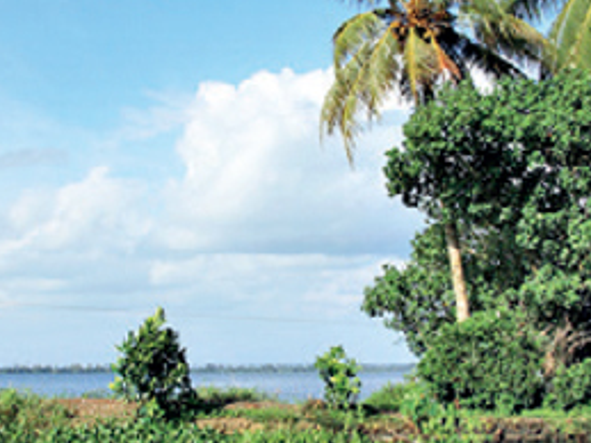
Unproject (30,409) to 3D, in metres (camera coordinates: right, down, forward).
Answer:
(-6.32, 4.49, 24.40)

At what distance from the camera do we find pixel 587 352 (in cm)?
3233

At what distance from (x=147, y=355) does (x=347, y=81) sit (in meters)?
11.9

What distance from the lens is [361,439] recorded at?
22.7m

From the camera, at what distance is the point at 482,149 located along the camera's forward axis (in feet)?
99.3

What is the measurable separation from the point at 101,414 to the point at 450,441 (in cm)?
867

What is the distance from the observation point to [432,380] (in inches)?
1141

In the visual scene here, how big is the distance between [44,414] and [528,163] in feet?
50.2

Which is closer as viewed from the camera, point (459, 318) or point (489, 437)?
point (489, 437)

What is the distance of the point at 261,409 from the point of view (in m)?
26.0

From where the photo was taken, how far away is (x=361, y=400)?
29394mm

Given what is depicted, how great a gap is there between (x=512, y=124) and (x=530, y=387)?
7.22 metres

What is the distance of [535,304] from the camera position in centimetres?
3065

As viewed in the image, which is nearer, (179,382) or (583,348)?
(179,382)

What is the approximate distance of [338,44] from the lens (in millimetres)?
32481

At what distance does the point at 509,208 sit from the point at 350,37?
718 centimetres

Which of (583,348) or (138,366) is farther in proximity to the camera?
(583,348)

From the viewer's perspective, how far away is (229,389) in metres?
29.9

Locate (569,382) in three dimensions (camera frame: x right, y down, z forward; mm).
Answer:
(7429, 4398, 28658)

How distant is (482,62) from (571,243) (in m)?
7.41

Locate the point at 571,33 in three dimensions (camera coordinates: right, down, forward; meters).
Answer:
(8.07, -5.49, 31.61)
